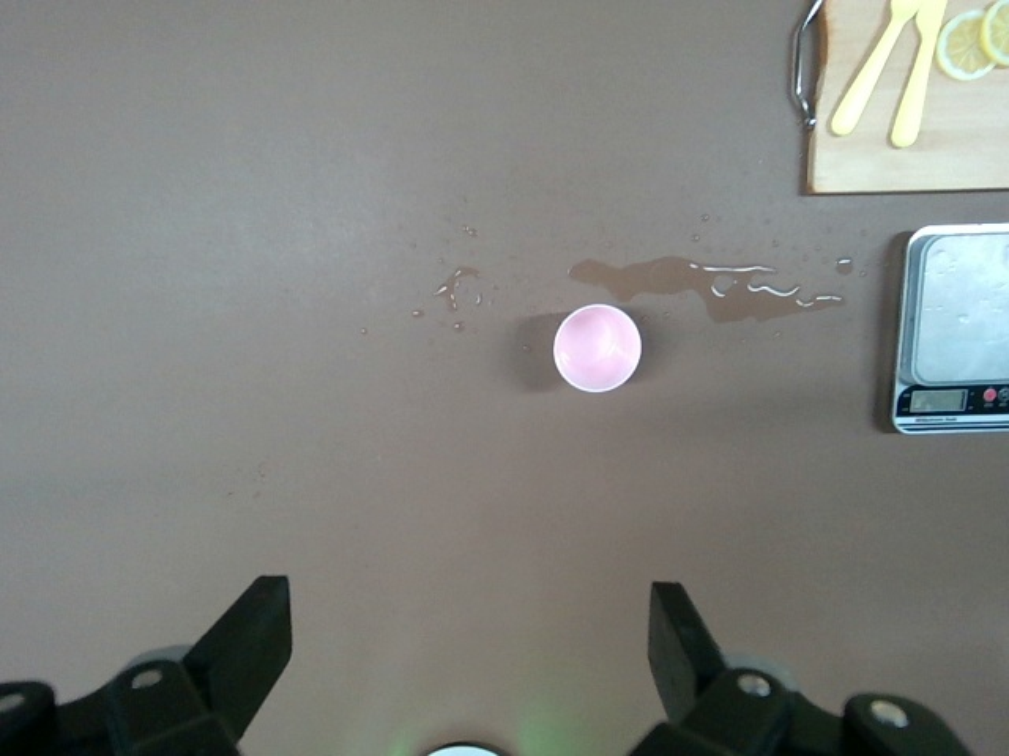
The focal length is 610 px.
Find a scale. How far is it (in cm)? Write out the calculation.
Position in the image: (951, 386)
Opposite edges: (950, 226), (950, 432)
Apparent span = 432 - 226 = 206 px
Real span ≈ 20.4 cm
Depth = focal length × real span / apparent span = 610 × 20.4 / 206 = 60.4 cm
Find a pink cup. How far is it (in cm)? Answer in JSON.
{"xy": [596, 342], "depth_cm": 60.1}
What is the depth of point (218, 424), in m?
0.637
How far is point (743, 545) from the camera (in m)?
0.659
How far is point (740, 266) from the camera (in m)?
0.602
